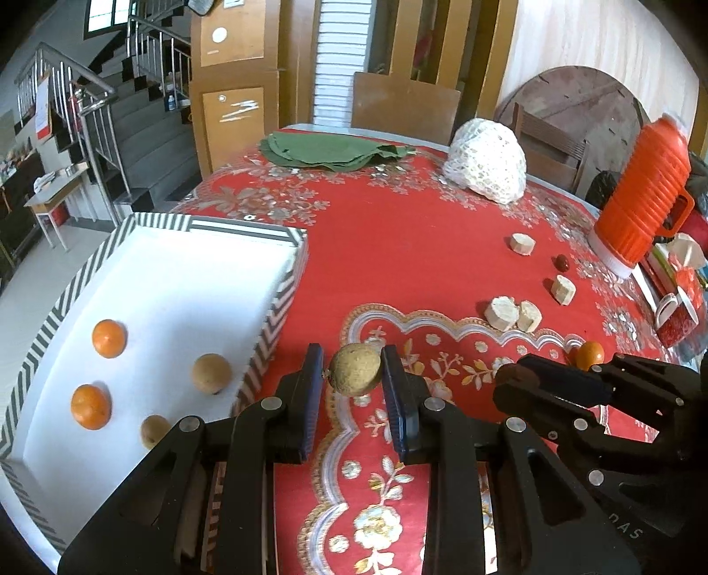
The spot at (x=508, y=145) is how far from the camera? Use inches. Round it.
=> 14 inches
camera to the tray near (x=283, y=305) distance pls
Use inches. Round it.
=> 8 inches
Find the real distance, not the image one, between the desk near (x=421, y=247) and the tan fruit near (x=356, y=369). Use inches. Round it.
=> 8 inches
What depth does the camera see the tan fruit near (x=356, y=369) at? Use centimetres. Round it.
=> 10 centimetres
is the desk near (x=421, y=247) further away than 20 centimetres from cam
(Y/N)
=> Y
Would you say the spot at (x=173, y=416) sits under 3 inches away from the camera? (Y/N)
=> N
